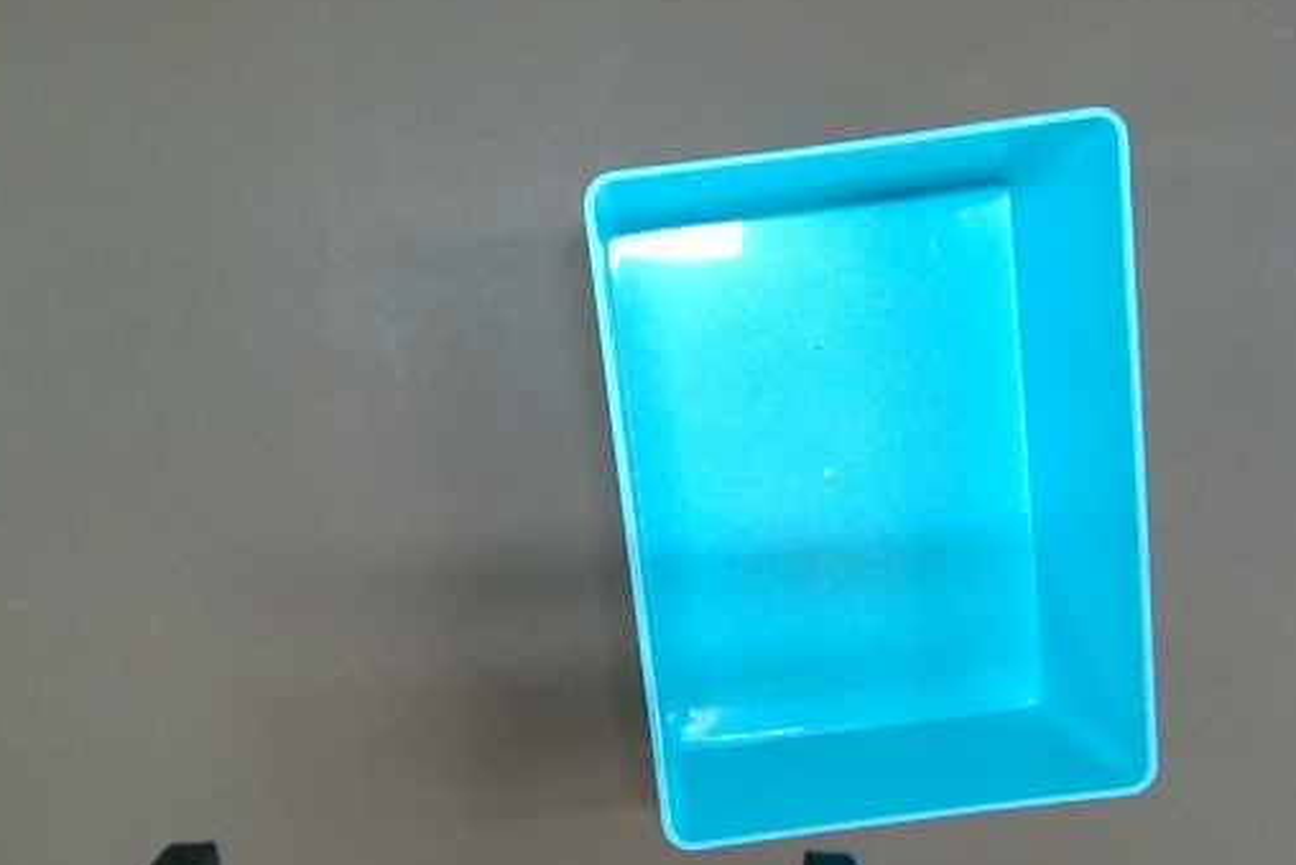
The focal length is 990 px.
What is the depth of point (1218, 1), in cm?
51.8
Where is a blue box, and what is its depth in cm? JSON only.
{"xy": [871, 353], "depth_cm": 54.5}
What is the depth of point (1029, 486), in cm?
55.5
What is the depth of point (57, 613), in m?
0.57
